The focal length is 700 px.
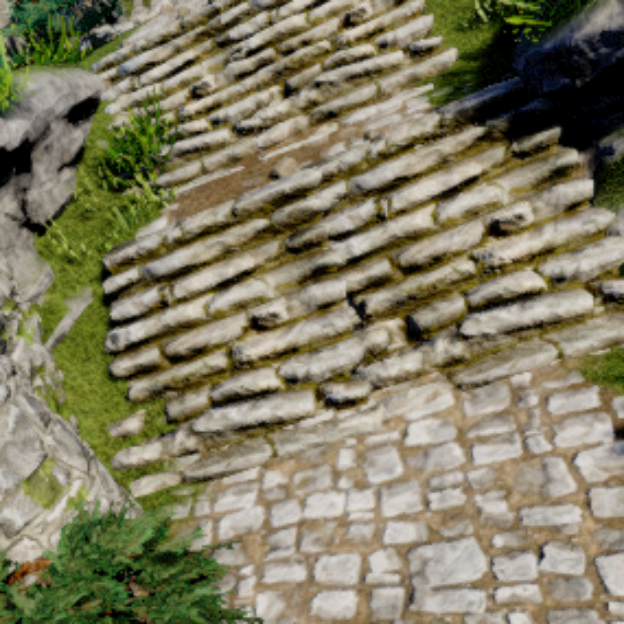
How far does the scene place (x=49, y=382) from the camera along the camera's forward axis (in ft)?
22.3

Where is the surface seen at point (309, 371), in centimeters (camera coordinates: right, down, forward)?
(-4, 57, 643)

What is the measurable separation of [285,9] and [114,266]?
4656 millimetres

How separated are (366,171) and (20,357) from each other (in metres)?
3.97

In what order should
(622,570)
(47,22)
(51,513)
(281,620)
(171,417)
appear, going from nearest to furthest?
1. (622,570)
2. (281,620)
3. (51,513)
4. (171,417)
5. (47,22)

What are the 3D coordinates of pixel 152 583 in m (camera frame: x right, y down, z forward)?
(-1.16, 1.97, 4.73)

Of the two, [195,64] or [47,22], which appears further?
[47,22]

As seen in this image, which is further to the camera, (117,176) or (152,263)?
(117,176)

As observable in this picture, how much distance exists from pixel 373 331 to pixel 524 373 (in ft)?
4.54

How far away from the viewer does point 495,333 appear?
620 cm

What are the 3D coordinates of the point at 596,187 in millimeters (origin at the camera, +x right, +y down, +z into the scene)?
(2556, -1037, 7076)

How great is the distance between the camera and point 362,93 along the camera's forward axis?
9.19m

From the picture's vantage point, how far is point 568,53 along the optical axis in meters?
6.93

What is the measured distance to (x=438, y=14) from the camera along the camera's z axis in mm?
9957

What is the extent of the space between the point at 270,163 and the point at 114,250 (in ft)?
6.96

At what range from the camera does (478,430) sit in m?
5.61

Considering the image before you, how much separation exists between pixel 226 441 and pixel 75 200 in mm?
4668

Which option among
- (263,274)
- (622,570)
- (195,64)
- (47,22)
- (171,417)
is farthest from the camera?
(47,22)

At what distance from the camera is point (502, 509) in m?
4.88

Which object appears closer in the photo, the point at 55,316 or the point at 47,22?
the point at 55,316

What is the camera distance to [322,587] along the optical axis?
4.63 meters

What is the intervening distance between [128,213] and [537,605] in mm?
6966

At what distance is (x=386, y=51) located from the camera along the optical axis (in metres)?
9.69
